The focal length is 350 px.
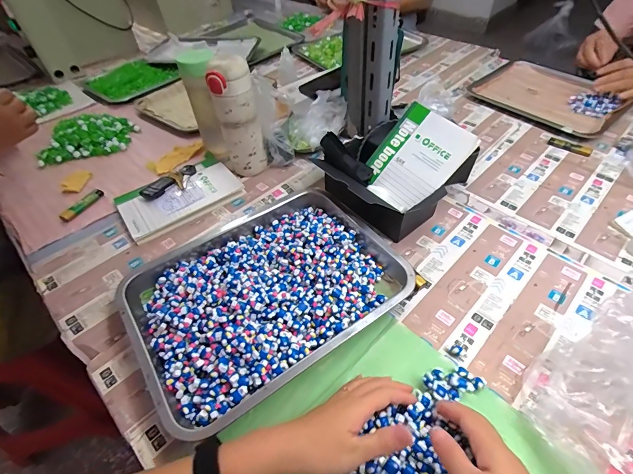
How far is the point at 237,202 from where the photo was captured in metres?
0.624

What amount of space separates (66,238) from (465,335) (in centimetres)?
65.8

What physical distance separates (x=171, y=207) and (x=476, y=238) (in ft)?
1.707

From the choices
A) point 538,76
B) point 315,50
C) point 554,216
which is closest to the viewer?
point 554,216

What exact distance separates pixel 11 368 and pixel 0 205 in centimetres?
35.9

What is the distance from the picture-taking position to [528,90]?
34.21 inches

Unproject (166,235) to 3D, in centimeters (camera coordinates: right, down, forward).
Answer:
(-25.1, -0.2, 58.2)

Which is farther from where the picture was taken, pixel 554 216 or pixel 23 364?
pixel 23 364

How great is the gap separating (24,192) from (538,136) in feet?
3.645

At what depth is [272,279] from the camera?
47.6cm

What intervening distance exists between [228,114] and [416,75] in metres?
0.589

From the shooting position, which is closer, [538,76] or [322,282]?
[322,282]

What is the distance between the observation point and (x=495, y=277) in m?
0.509

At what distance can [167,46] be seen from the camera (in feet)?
3.841

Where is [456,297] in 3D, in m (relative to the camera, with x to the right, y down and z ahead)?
(0.200, 0.087, 0.489)

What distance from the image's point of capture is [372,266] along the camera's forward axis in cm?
51.2

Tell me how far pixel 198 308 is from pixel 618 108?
0.984m

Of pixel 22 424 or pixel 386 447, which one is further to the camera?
pixel 22 424

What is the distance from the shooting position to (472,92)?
88.1cm

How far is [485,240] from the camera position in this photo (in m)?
0.559

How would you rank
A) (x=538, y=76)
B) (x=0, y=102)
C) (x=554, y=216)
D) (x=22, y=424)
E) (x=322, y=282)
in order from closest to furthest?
(x=322, y=282), (x=554, y=216), (x=0, y=102), (x=538, y=76), (x=22, y=424)

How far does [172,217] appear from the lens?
0.593m

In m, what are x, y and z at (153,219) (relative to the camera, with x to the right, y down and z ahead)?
(-0.280, -0.030, 0.598)
